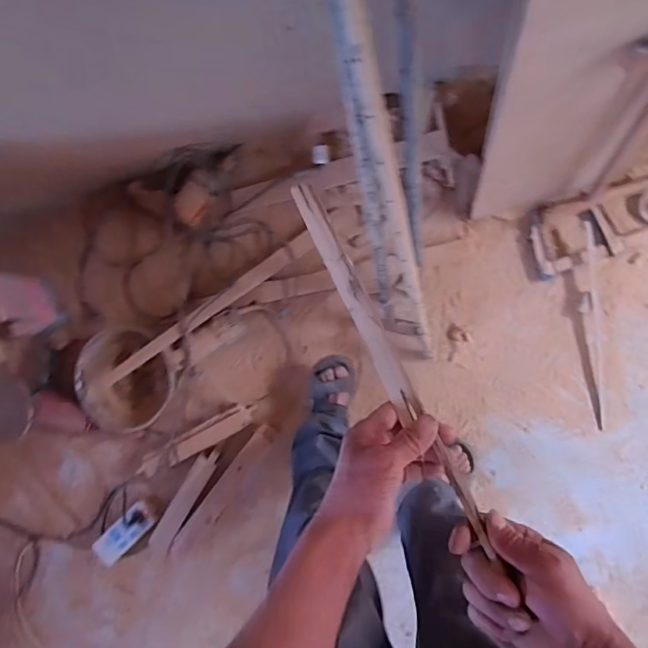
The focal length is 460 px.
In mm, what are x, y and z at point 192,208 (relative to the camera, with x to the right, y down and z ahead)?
(-340, -298, 1189)

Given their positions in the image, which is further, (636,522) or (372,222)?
(636,522)

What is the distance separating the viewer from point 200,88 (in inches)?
46.51

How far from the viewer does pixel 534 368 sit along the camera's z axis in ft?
3.669

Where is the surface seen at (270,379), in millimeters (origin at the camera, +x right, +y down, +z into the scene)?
(-141, 148, 1217)

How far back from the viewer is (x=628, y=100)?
2.497 ft

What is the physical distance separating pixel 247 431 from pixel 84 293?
1.987ft

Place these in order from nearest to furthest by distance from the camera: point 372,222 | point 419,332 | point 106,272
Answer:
1. point 372,222
2. point 419,332
3. point 106,272

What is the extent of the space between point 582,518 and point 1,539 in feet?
5.262

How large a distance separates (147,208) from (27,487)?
0.880 meters

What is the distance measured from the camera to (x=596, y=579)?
3.629 feet

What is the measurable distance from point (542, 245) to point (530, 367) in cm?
29.6

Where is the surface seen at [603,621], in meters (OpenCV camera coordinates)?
(0.221, 0.235, 0.364)

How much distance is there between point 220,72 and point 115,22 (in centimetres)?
25.2

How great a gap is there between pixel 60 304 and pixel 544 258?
128.8cm

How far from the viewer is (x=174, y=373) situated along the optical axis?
118.4 cm

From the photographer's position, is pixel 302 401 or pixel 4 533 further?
pixel 4 533

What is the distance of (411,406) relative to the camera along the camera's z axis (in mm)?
455

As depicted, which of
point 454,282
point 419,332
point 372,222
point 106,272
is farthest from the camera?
point 106,272

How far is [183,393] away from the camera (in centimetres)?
124.4

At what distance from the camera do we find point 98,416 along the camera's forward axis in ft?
4.005

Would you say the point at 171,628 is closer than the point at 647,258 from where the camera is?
No

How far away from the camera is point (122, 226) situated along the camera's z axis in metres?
1.264
